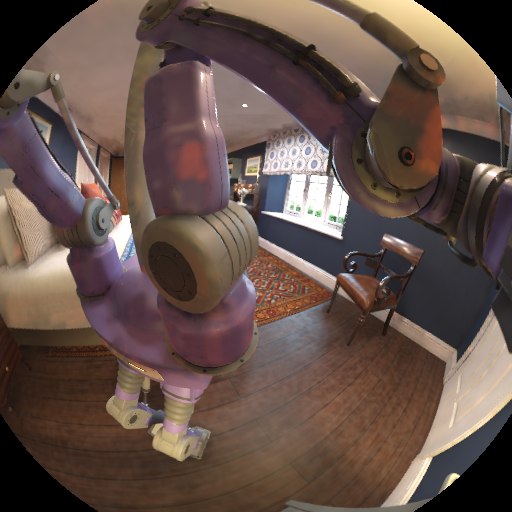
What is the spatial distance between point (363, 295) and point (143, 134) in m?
1.482

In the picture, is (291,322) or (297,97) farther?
(291,322)

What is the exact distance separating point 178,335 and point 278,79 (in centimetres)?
27.4

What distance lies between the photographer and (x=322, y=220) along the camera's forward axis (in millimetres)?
2748

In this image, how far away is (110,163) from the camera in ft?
12.264

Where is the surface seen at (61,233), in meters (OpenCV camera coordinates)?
(-0.422, -0.049, 0.227)

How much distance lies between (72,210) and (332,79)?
41.8 cm

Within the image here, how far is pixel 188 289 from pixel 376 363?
158.9 cm

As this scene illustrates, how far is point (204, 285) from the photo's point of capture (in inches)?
6.15

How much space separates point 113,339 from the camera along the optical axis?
0.763 feet

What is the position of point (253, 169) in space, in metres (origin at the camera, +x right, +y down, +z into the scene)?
(-0.054, -1.861, 3.594)

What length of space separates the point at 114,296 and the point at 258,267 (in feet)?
7.637

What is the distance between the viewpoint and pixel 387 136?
61mm

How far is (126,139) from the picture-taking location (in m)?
0.203

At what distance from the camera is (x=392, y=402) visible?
26.72 inches

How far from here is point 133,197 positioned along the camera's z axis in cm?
25.3

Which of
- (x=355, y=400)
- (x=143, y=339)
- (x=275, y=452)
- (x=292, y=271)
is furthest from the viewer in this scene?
(x=292, y=271)

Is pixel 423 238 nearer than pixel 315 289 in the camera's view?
Yes

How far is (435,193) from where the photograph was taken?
0.078 meters

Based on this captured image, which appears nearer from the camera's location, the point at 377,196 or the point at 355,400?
the point at 377,196

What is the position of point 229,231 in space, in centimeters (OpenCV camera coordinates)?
(-2.7, -2.5, 18.1)

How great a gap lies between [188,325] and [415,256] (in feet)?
5.360

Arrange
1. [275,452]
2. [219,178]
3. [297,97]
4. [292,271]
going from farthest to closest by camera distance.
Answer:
1. [292,271]
2. [275,452]
3. [219,178]
4. [297,97]
